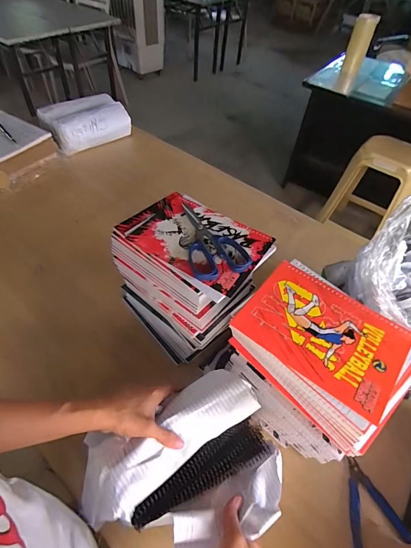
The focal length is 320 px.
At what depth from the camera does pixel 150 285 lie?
53.4cm

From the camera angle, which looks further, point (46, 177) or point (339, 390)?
point (46, 177)

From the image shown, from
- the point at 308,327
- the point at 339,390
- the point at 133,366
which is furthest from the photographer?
the point at 133,366

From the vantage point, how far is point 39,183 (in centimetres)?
100.6

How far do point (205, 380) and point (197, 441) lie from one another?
94 mm

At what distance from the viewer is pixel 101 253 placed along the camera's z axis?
0.764m

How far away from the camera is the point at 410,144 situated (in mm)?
2101

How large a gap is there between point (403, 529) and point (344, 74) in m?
2.670

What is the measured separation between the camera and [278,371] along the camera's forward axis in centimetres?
41.8

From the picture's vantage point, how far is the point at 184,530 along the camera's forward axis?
0.386 m

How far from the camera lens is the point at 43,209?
0.909m

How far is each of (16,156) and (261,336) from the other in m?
0.946

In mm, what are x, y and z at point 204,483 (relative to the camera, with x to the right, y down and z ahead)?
(-3, 284, 440)

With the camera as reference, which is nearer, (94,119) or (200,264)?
(200,264)

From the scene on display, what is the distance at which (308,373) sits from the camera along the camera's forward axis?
1.279 feet

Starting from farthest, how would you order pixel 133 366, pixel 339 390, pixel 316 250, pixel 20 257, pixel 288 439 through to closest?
pixel 316 250 → pixel 20 257 → pixel 133 366 → pixel 288 439 → pixel 339 390

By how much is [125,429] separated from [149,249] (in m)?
0.254

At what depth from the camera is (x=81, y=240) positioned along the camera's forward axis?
32.12 inches

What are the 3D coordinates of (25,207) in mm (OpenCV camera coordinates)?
(-524, -194, 916)

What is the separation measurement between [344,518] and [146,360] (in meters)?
0.410

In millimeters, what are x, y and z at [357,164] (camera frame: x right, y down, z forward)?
(906, -656, 1979)

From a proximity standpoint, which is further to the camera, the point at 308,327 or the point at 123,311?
the point at 123,311

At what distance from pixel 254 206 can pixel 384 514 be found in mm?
719
